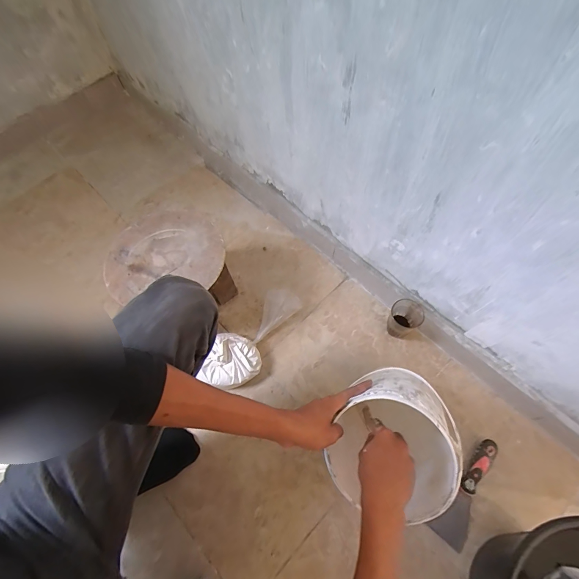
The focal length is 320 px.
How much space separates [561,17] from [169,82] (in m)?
0.896

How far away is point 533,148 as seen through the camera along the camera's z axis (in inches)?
13.91

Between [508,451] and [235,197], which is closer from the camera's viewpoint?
[508,451]

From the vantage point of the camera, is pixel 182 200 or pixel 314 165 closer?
pixel 314 165

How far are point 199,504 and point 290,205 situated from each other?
66.9 cm

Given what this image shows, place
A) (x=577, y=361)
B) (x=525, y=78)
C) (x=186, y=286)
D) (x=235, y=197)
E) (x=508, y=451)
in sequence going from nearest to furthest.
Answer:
(x=525, y=78) → (x=186, y=286) → (x=577, y=361) → (x=508, y=451) → (x=235, y=197)

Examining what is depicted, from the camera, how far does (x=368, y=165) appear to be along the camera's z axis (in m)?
0.549

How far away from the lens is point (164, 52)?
791 millimetres

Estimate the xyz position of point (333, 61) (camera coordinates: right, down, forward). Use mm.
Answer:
(63, -326, 459)

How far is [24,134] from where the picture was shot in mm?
1013

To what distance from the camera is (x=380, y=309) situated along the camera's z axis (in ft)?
2.477

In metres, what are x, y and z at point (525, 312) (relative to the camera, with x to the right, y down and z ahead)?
(0.370, 0.037, 0.503)

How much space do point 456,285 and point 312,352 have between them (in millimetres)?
325

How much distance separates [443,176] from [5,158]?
1.283 metres

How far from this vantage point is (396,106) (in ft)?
1.440

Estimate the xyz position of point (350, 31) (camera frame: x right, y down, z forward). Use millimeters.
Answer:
(79, -333, 414)

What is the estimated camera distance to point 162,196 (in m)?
0.937

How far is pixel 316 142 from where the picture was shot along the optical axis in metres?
0.600

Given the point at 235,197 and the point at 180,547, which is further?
the point at 235,197

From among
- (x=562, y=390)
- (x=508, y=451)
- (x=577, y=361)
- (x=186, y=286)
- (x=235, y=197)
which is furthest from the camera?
(x=235, y=197)

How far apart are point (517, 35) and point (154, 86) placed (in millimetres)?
977

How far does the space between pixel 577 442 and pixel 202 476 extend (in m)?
0.705

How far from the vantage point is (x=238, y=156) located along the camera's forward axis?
2.750 ft
